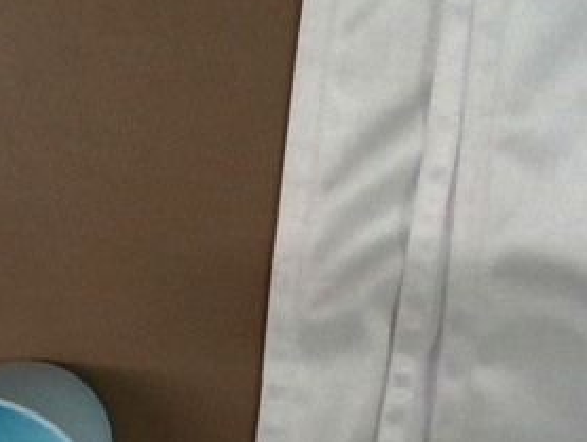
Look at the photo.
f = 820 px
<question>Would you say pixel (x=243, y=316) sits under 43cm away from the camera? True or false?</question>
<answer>true</answer>
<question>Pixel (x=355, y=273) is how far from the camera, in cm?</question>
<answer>28.2cm</answer>
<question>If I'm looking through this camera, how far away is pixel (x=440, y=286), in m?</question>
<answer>0.284m</answer>
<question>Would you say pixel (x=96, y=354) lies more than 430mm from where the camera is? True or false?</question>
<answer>false</answer>
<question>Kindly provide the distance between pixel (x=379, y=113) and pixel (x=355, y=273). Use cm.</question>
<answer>5.3cm</answer>
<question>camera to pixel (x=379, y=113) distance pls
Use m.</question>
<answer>0.280m</answer>
